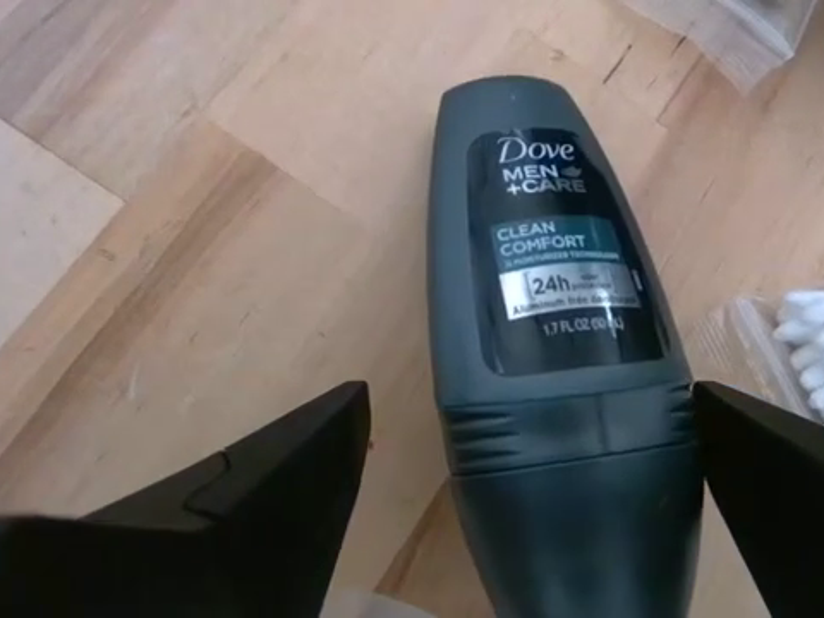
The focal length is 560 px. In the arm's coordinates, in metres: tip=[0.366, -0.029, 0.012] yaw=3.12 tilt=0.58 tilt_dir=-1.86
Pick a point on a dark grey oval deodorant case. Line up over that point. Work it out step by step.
Dark grey oval deodorant case: pixel (563, 327)
Going straight down, the gripper lands at: (534, 410)
Error right in the picture ≈ -0.001 m
Error up in the picture ≈ 0.013 m
Picture right, in the arm's axes = (cos(yaw), sin(yaw)) = (cos(3.12), sin(3.12)) = (-1.000, 0.022)
Picture up, in the arm's axes = (-sin(yaw), cos(yaw)) = (-0.022, -1.000)
Move = error right × picture right + error up × picture up = -0.001 × (-1.000, 0.022) + 0.013 × (-0.022, -1.000) = (0.001, -0.013) m
Goal = tip + move = (0.366, -0.029) + (0.001, -0.013) = (0.367, -0.042) m
Length of the move = √(0.001² + (-0.013)²) = 0.013 m
Lined up before moving (within 0.02 m)? 0.013 < 0.02, so yes
